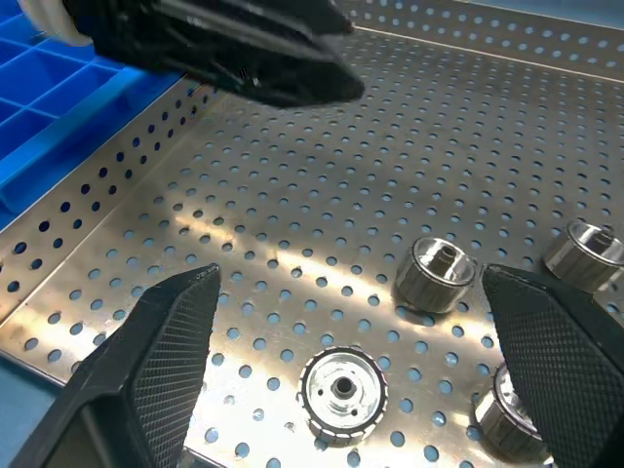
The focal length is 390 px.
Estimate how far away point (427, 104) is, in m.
0.337
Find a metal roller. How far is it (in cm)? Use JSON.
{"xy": [436, 272], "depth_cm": 20.2}
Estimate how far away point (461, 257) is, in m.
0.207
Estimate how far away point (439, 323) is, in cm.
21.2
